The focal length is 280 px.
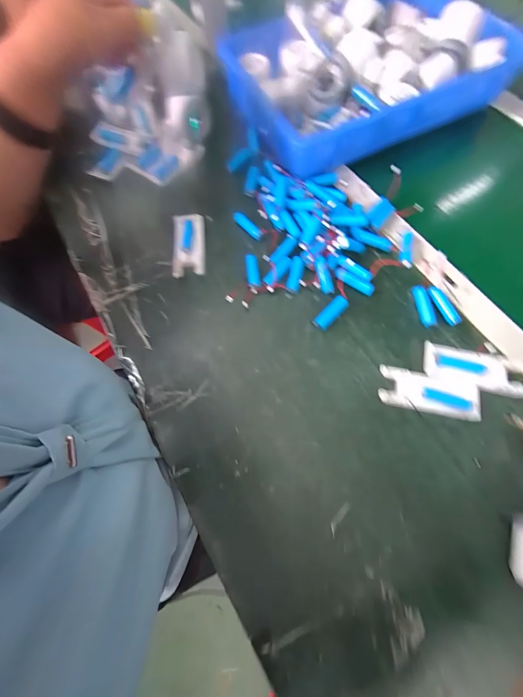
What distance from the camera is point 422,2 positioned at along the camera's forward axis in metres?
0.518

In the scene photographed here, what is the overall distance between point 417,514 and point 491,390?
163 mm

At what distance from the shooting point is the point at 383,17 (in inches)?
18.44

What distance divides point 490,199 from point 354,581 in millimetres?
661

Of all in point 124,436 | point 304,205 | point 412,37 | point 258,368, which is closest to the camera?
point 124,436

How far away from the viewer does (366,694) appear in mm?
240

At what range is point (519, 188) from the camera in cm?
49.0

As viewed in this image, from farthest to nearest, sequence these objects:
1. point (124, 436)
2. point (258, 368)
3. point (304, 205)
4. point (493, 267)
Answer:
point (493, 267)
point (304, 205)
point (258, 368)
point (124, 436)

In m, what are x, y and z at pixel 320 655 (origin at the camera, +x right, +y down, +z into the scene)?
(0.054, 0.279, 0.252)

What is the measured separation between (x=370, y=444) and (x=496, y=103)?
619mm

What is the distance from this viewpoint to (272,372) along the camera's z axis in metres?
0.343

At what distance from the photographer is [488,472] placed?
0.295 metres

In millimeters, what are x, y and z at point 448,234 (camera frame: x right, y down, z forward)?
(407, -248, 602)

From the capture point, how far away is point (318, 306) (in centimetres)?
36.8

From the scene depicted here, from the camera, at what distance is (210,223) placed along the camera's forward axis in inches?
16.90

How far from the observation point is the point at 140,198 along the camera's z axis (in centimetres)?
46.6

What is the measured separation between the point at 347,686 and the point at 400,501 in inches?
6.32

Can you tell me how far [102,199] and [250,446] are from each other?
0.461 meters

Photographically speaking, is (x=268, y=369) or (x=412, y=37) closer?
(x=268, y=369)

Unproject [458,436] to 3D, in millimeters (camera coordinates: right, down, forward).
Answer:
(219, 97, 308)

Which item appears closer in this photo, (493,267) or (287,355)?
(287,355)

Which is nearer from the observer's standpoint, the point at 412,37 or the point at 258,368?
the point at 258,368

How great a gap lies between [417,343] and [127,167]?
527 millimetres
